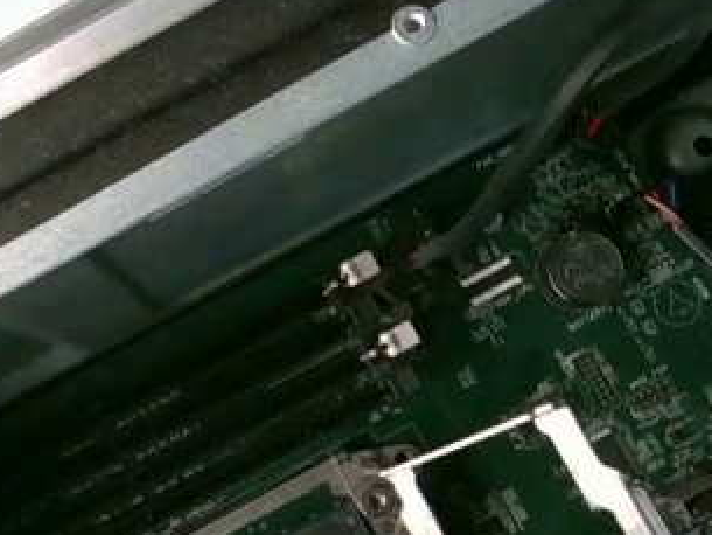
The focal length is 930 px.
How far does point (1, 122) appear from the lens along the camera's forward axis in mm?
104

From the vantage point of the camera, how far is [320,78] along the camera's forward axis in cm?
10.9

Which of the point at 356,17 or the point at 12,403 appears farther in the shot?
the point at 12,403

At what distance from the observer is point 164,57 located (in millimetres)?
106

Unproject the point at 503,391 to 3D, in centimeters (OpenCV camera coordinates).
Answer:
(3.9, 3.3, 25.5)

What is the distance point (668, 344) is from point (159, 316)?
5.37 inches

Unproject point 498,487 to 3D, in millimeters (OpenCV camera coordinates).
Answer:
(37, 58, 251)

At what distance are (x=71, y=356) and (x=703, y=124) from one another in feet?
0.63

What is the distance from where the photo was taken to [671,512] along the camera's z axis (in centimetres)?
25.3

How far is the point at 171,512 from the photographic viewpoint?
9.43 inches

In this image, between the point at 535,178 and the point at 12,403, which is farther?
the point at 535,178

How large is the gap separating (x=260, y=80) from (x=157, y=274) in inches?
3.88

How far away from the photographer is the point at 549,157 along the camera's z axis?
10.49 inches

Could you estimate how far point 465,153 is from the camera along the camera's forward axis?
0.26 metres

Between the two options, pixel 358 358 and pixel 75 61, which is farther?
pixel 75 61

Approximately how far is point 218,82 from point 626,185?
18.3cm

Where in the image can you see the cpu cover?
(622, 519)

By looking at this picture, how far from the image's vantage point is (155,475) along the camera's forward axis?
24.0cm
